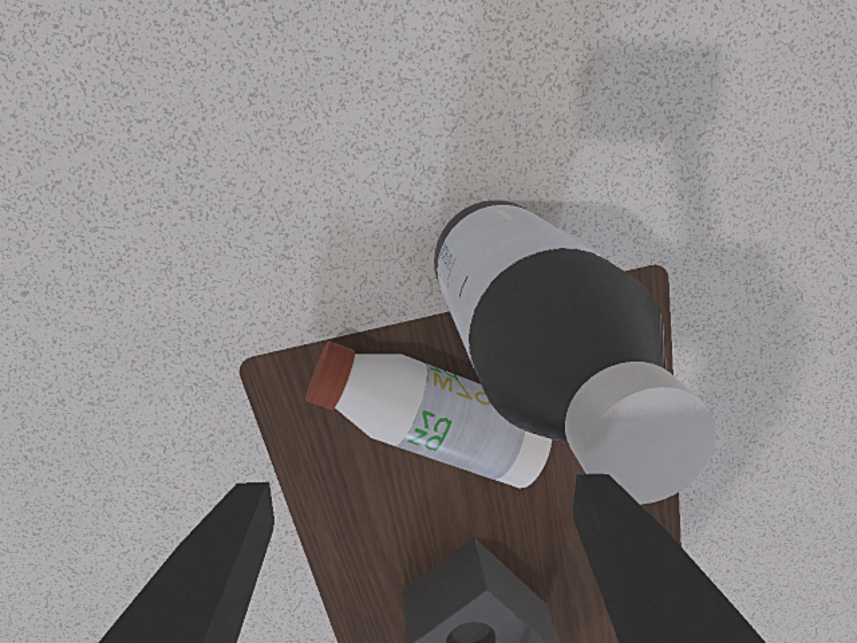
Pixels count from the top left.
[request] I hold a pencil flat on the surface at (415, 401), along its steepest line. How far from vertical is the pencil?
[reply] 59 deg
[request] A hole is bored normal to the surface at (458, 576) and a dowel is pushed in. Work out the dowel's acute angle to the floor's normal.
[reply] 90 deg
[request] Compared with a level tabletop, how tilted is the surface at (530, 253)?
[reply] 90 deg
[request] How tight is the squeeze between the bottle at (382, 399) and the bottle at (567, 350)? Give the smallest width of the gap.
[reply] 2.8 centimeters
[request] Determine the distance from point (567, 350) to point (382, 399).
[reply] 12.9 centimeters
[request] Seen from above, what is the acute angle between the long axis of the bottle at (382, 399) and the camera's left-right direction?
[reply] 25 deg
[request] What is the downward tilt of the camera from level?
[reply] 68 deg
